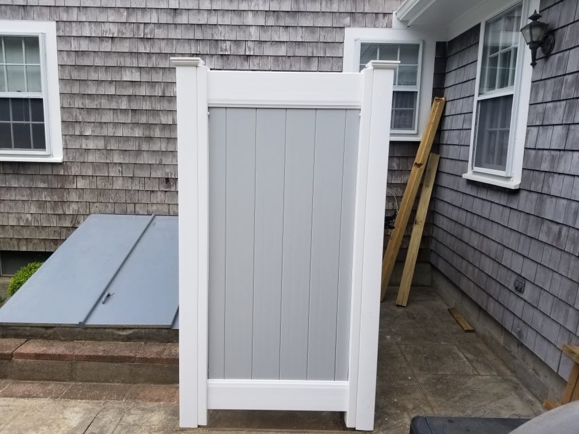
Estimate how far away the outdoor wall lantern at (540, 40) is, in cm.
282.8
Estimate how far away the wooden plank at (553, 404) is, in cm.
264.3
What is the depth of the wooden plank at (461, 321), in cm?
395.7
